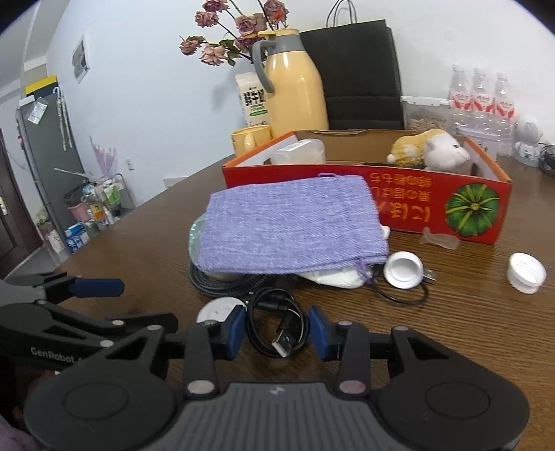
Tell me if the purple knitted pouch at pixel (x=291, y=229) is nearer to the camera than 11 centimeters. No
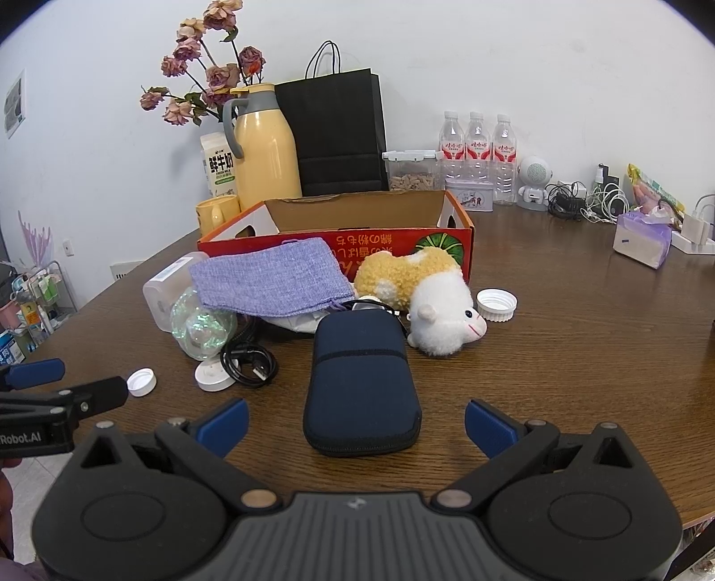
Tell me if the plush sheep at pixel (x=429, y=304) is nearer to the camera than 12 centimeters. No
